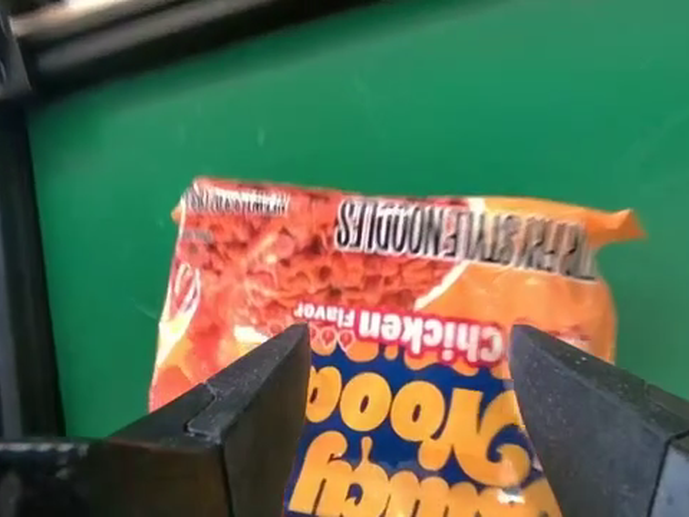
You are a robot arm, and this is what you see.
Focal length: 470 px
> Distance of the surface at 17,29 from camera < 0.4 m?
Yes
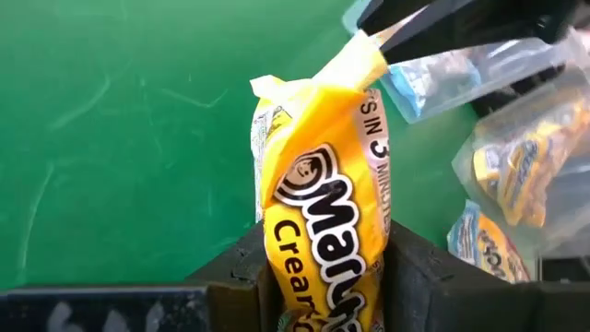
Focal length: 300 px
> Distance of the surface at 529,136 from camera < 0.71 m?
Yes
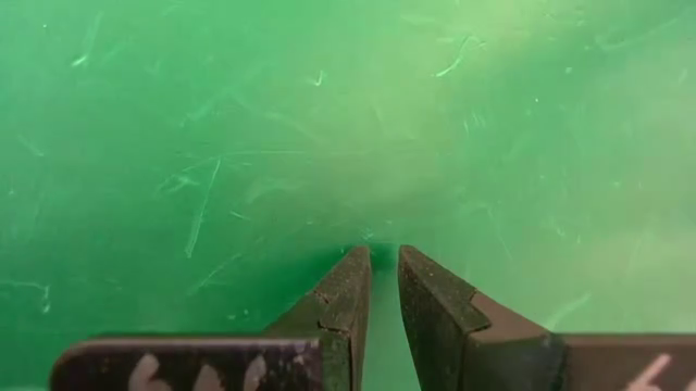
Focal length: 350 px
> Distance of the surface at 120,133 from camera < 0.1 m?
Yes
